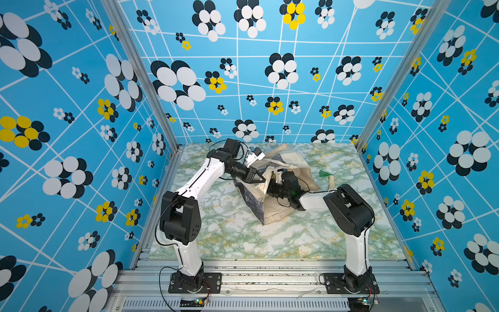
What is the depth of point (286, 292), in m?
0.741
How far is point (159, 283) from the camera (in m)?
0.727
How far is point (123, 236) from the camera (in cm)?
80.6
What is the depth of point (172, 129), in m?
1.162
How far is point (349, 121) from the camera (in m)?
1.122
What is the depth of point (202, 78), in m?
0.927
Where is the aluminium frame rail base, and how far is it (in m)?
(247, 285), 0.763 m
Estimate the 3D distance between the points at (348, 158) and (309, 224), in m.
0.522
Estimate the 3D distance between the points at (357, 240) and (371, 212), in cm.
9.1
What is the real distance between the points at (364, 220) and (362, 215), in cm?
1.5
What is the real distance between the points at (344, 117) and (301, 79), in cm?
36.2
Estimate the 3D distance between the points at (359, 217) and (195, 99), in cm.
91.8
